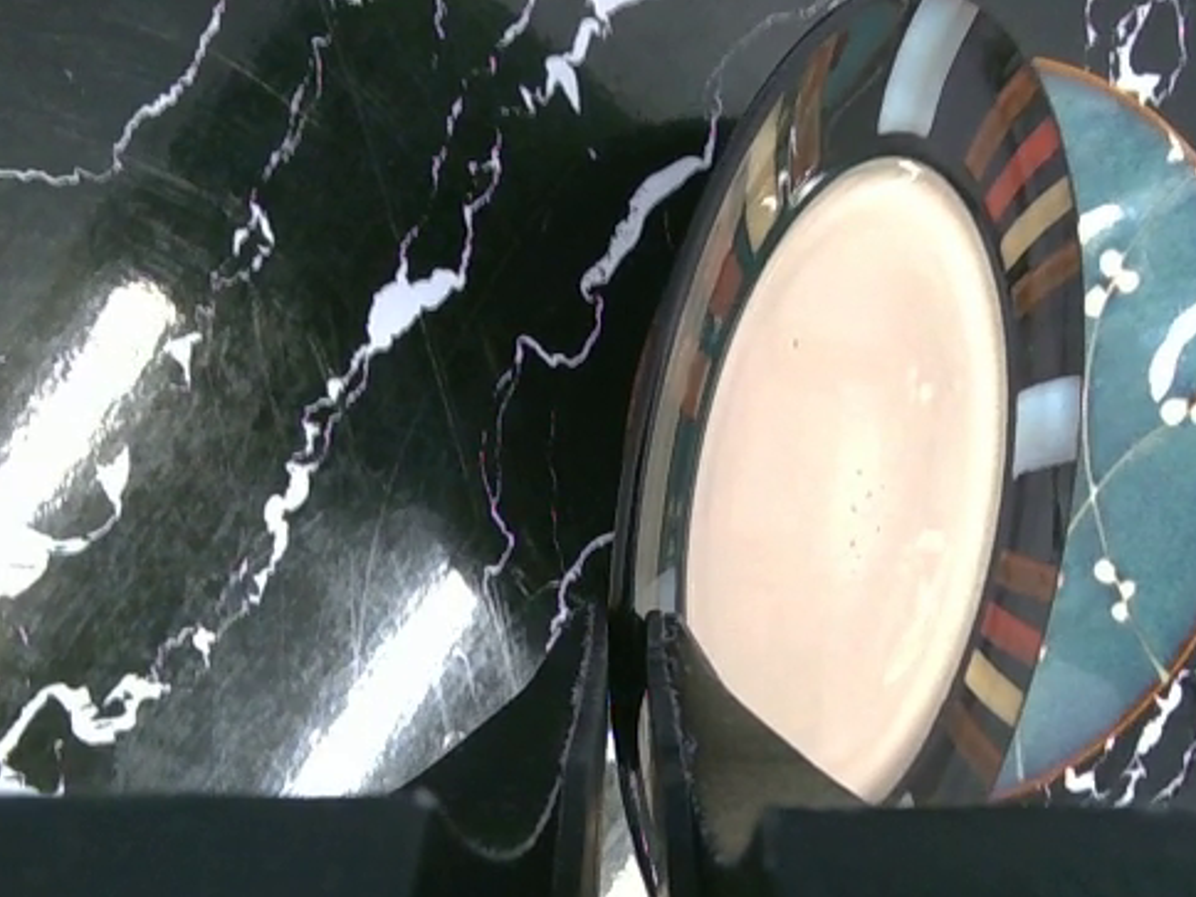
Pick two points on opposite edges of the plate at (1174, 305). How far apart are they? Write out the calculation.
Physical size ≈ 18.5 cm
Edge pixels: (1128, 724), (1163, 120)
Size in the image = √((1163 − 1128)² + (724 − 120)²) = 605 px
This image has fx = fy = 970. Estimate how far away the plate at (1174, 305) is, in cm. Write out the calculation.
Distance = focal length × physical size / size in the image = 970 × 18.5 / 605 = 29.7 cm
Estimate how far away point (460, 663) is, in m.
0.264
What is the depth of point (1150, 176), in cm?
27.5
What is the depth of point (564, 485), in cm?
26.4
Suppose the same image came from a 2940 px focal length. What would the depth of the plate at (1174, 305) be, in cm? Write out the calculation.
Distance = focal length × physical size / size in the image = 2940 × 18.5 / 605 = 89.9 cm
